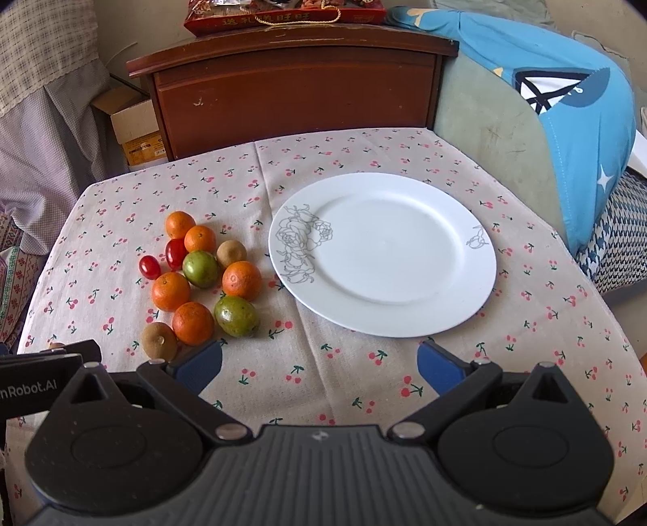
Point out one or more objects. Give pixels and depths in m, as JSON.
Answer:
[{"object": "plate", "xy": [465, 291], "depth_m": 0.221}, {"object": "green fruit", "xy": [237, 316], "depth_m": 0.197}]

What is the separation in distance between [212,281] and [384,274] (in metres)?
0.140

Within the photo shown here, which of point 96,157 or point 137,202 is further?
point 96,157

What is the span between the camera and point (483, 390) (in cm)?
6.9

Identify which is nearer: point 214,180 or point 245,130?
point 214,180

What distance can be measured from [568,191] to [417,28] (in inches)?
16.79

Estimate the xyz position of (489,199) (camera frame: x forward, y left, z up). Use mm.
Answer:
(320, -209, 89)

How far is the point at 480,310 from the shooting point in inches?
8.65

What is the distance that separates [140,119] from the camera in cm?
45.3

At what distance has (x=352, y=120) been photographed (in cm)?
43.5

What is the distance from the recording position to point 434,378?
0.359ft

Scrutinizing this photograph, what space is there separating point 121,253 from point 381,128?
16.22 inches

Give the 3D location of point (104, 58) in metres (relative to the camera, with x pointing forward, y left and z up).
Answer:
(0.502, 0.585, 0.580)

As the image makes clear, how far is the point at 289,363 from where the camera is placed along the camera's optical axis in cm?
19.6

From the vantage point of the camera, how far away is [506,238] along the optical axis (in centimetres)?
27.4

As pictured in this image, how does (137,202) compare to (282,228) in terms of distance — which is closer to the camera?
(282,228)

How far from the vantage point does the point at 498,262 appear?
254 millimetres

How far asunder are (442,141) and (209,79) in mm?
361
